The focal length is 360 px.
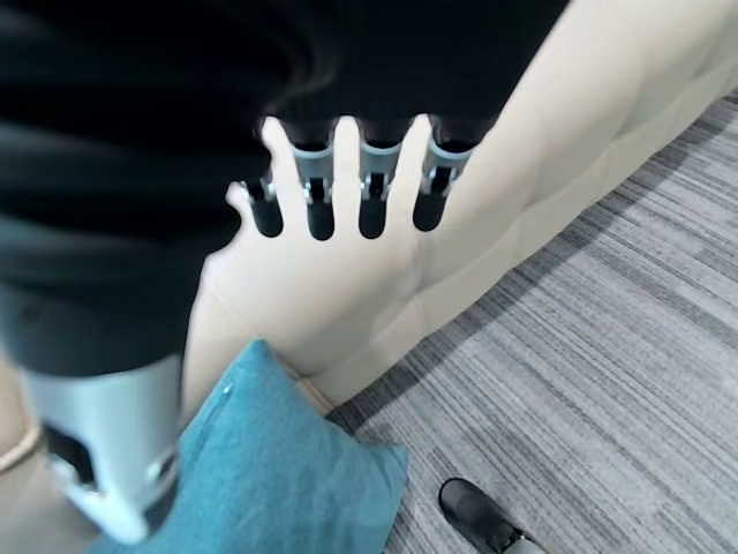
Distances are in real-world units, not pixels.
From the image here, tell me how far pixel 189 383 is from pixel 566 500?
53.8 cm

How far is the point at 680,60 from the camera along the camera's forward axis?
469 mm

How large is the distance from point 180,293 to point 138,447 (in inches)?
1.31

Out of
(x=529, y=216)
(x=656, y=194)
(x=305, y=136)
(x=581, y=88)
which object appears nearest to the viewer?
(x=305, y=136)

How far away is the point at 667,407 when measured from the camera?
553 mm

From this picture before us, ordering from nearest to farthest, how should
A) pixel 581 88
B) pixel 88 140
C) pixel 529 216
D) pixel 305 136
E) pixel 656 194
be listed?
pixel 88 140
pixel 305 136
pixel 581 88
pixel 529 216
pixel 656 194

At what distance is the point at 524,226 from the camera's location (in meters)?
0.537

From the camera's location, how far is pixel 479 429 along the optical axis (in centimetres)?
59.1

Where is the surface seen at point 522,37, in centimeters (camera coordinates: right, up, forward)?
(3.0, 4.5, 6.4)

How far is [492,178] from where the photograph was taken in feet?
1.304

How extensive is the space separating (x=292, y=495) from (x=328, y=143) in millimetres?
325

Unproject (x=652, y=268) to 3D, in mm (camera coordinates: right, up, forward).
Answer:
(545, 48, 662)

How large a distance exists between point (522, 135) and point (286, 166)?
25.2 cm

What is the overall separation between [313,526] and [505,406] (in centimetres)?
38.0

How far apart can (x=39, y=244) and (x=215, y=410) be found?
30.7 centimetres

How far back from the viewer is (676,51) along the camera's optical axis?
0.449 meters

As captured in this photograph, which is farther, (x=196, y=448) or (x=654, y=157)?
(x=654, y=157)

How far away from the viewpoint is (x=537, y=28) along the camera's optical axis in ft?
0.208

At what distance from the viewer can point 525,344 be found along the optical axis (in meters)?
0.642

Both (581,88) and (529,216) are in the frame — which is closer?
(581,88)

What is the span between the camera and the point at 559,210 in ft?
1.912

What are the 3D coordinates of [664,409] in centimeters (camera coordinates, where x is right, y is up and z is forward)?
(47.7, -17.4, 55.4)

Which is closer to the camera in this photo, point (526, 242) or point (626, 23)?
point (626, 23)
